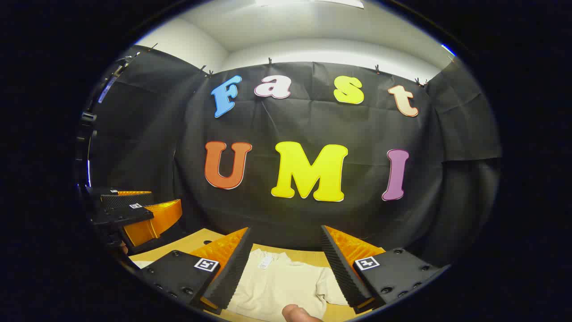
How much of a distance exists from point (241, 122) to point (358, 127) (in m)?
0.581

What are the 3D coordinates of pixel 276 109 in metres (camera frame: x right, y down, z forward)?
(-0.053, -0.308, 0.650)

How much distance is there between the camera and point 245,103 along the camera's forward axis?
0.683 m

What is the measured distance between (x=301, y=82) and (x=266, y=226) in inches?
34.40

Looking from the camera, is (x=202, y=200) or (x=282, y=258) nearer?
(x=282, y=258)

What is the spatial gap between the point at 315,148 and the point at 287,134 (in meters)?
0.148

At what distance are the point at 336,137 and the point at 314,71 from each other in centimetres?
44.0

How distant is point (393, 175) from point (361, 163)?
197mm

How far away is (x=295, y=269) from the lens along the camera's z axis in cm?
44.8

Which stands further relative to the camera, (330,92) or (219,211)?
(219,211)

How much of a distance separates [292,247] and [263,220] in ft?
0.804

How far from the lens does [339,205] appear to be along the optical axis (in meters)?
0.624

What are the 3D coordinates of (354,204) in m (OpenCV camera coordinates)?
(0.320, 0.212, 0.612)

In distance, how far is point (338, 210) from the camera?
625 mm

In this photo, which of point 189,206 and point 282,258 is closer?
point 282,258

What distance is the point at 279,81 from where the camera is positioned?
651mm

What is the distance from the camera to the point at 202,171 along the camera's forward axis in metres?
0.682

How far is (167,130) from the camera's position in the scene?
1.905 feet

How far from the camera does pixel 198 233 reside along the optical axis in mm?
597

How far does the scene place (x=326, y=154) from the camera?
24.55 inches

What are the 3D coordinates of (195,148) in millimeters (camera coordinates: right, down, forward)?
(-498, -101, 663)
